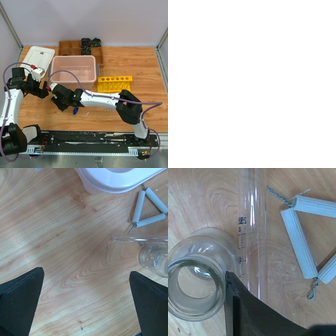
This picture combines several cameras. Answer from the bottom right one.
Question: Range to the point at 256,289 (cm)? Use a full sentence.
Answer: The point at 256,289 has a depth from the camera of 21.8 cm.

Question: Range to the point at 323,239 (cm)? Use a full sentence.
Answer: The point at 323,239 has a depth from the camera of 21.2 cm.

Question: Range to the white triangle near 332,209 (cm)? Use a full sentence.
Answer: The white triangle near 332,209 has a depth from the camera of 19.7 cm.

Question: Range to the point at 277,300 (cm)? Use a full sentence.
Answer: The point at 277,300 has a depth from the camera of 22.1 cm.

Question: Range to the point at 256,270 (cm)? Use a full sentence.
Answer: The point at 256,270 has a depth from the camera of 21.5 cm.

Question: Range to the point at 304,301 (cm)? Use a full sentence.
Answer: The point at 304,301 has a depth from the camera of 22.3 cm.

